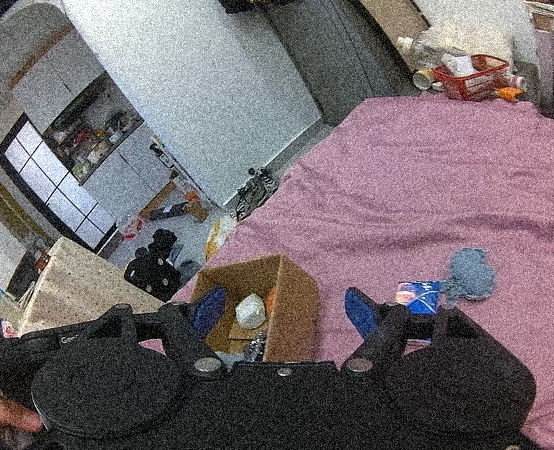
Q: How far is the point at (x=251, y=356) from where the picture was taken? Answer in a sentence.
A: Its depth is about 261 millimetres.
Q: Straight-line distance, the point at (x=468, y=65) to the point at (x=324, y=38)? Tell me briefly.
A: 915 millimetres or so.
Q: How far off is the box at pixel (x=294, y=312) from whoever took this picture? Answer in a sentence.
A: The camera is 263 millimetres from the box at pixel (x=294, y=312).
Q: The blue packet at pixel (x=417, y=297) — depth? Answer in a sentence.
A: I'd estimate 239 millimetres.
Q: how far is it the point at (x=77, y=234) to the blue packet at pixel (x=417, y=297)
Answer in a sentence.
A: That's roughly 3174 millimetres.
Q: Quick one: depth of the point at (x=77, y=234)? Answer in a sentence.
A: It's about 2222 millimetres away.
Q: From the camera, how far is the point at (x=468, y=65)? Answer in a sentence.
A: The camera is 406 millimetres from the point at (x=468, y=65).
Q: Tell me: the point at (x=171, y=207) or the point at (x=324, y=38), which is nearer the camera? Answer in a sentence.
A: The point at (x=324, y=38) is closer.
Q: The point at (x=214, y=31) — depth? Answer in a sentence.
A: It's about 1044 millimetres away.
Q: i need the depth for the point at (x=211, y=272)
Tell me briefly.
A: Somewhere near 349 millimetres.
